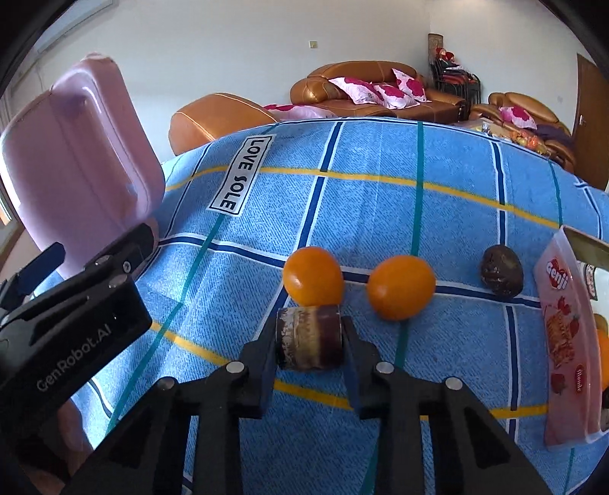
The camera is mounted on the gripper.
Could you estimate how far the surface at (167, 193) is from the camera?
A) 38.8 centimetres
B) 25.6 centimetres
B
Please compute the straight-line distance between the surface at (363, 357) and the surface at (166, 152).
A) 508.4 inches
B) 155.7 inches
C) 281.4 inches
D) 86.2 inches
D
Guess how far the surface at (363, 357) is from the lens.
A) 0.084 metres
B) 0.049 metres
A
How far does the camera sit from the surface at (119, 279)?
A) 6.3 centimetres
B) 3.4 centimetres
A
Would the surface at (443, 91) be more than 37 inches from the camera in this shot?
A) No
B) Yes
B
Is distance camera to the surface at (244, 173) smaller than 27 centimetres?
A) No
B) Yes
B
